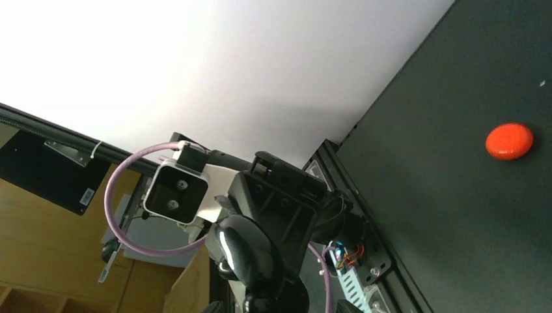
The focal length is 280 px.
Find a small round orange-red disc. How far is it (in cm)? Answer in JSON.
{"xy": [508, 143], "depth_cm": 35.7}
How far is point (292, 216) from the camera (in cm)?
19.0
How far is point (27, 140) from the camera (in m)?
0.704
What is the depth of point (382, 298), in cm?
43.7
